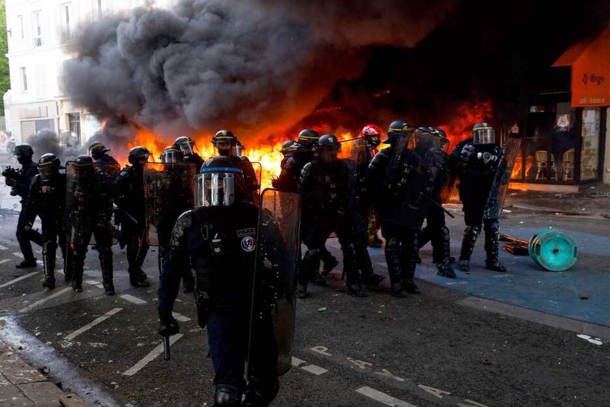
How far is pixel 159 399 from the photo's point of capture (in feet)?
11.7

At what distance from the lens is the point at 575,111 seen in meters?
12.8

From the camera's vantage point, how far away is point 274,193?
112 inches

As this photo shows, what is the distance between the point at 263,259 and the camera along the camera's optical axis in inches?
111

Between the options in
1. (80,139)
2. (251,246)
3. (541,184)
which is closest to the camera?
(251,246)

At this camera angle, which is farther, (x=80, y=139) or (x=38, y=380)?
(x=80, y=139)

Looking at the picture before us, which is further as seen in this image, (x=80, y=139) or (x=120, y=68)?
(x=80, y=139)

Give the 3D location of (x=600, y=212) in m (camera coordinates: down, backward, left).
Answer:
(0.18, -10.45, -5.65)

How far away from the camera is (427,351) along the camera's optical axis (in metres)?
4.22

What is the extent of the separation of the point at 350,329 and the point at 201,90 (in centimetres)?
1063

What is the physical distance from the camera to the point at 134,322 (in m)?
5.13

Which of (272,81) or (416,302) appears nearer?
(416,302)

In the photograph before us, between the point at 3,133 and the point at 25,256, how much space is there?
56.8 feet

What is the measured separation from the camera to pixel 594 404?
131 inches

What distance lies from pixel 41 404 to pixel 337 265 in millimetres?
4332

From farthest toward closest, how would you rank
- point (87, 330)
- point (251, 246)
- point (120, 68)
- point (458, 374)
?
point (120, 68), point (87, 330), point (458, 374), point (251, 246)

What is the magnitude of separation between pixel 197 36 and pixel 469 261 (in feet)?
35.6

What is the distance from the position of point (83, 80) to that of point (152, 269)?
468 inches

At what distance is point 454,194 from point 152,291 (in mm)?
8937

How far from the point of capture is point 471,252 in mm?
6551

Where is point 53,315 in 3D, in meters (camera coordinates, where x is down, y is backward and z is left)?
(1.12, -5.46, 2.51)

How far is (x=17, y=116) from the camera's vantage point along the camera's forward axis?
97.3 ft

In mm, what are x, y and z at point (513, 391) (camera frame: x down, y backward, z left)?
(1211, -3531, -1350)
